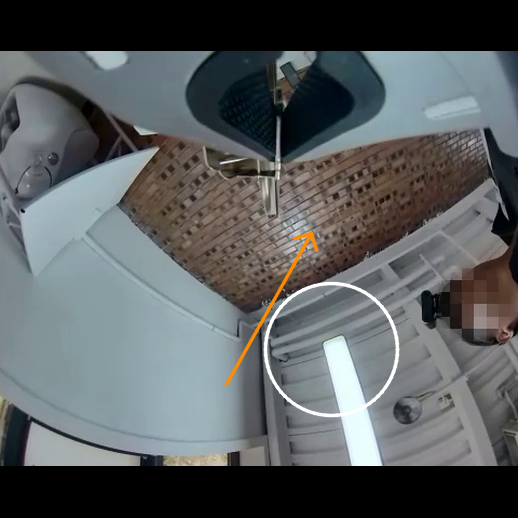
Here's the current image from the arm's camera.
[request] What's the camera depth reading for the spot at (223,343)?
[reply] About 1.45 m
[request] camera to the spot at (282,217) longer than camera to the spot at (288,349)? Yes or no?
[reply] No
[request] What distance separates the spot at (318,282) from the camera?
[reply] About 1.61 m
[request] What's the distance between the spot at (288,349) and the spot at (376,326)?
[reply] About 0.94 m
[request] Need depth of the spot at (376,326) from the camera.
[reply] About 1.38 m
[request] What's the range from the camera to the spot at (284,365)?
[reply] About 1.73 m
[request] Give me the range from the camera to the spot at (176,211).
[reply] About 1.11 m
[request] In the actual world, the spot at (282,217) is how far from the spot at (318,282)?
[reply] About 0.84 m
